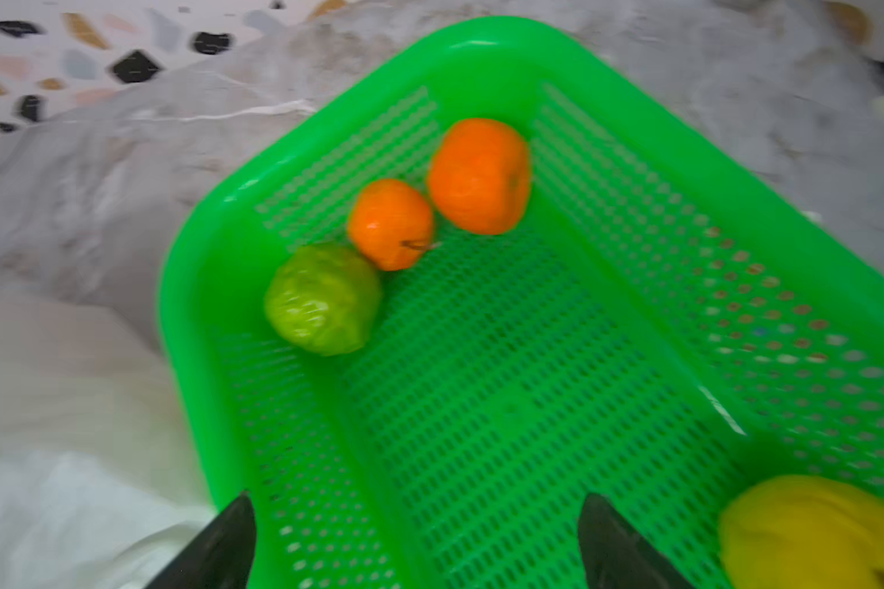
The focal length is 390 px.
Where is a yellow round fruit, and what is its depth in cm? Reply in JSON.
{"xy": [836, 555], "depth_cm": 14.2}
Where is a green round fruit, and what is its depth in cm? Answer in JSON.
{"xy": [323, 299], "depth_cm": 22.6}
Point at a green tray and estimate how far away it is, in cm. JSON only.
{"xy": [471, 43], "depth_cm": 23.0}
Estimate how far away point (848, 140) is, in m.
0.25
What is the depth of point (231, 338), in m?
0.23
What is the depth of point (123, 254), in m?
0.37
